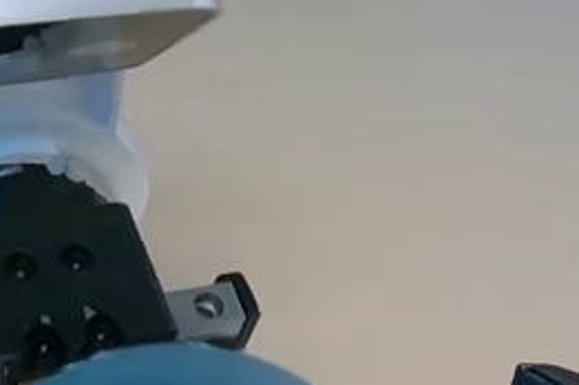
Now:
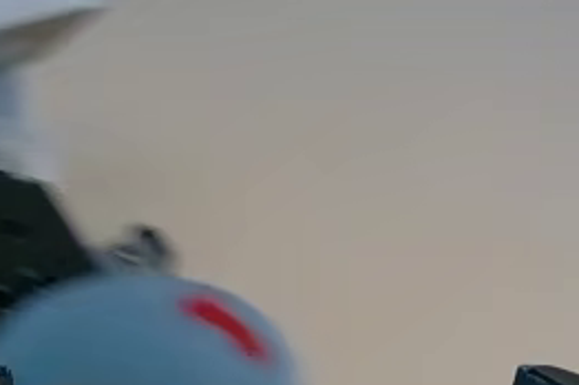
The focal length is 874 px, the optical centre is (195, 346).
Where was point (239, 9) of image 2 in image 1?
[354, 34]
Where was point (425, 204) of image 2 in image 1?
[524, 264]
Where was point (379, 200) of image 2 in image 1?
[475, 253]
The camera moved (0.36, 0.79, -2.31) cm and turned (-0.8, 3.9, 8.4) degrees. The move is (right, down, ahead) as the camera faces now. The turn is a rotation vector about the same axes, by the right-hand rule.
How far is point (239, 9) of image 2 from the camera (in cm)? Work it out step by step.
Match in image 1: (354, 34)
Lens distortion: small
Corrected for the turn = (354, 34) rotated by (0.8, -3.9, -8.4) degrees = (246, 7)
Parallax in x = 246 - 239 = 7 px, too small to triangulate
Depth by eye ~ 64.0 cm
